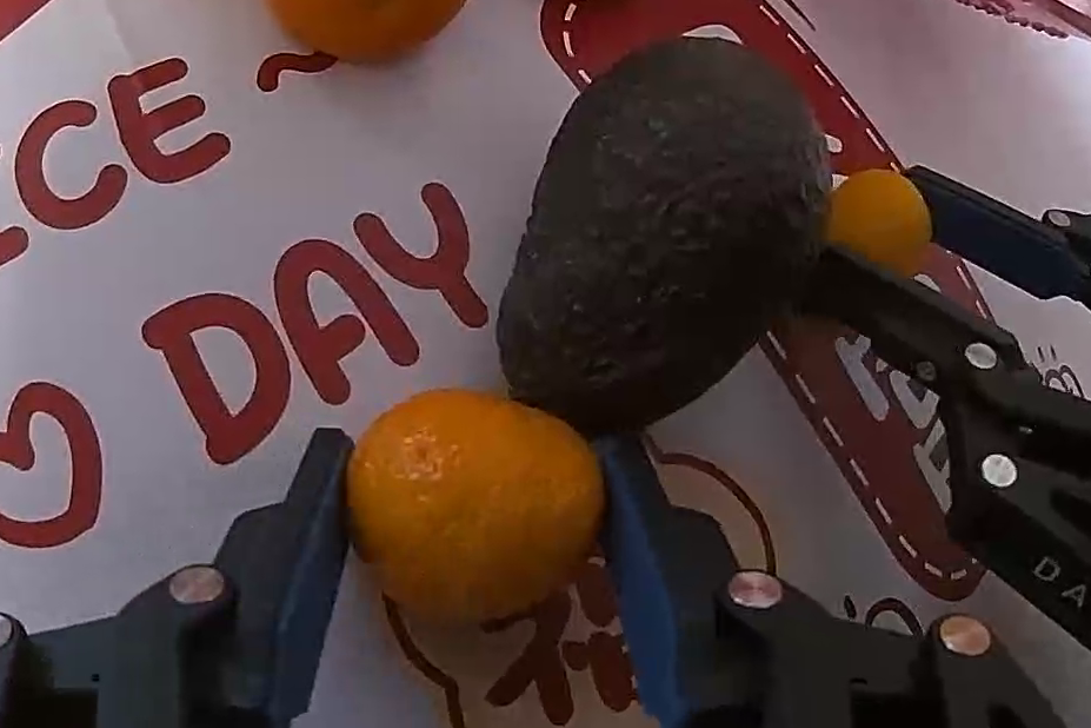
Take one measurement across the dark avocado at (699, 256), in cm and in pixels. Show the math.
True size ≈ 5.1 cm
Edge pixels: (539, 178), (791, 301)
Apparent size = √((791 − 539)² + (301 − 178)²) = 280 px
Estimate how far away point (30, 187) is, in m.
0.134
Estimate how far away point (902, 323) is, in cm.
13.4
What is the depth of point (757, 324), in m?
0.121
